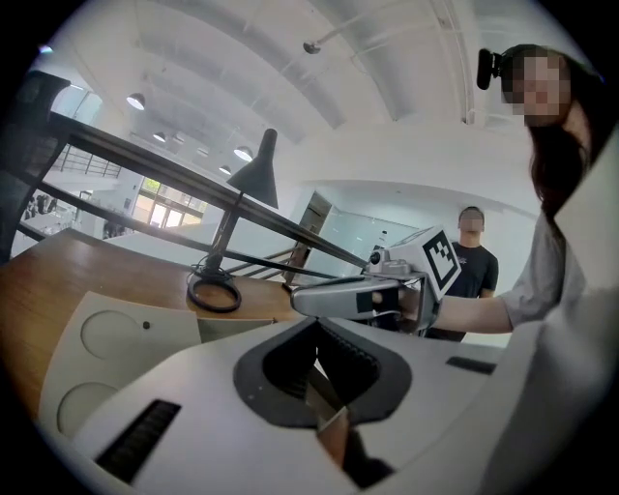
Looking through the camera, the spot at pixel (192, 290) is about 288 mm away.
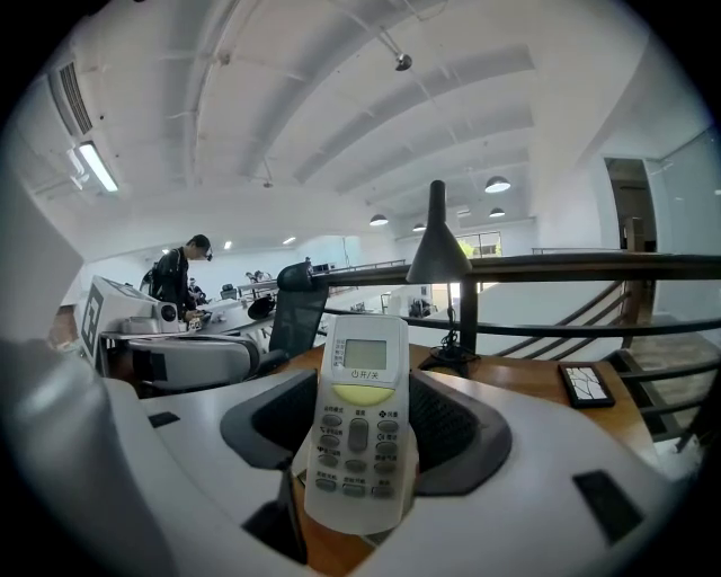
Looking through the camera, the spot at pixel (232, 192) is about 3161 mm away.
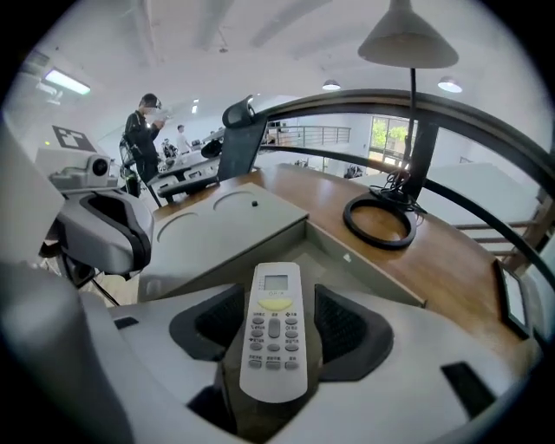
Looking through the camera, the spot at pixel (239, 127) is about 743 mm away.
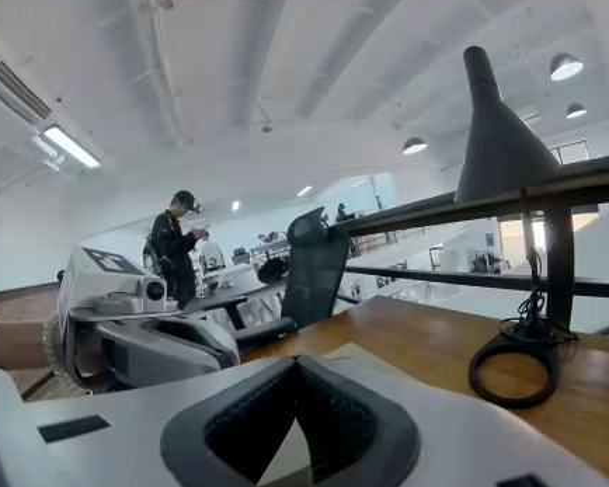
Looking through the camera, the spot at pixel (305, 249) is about 1128 mm away.
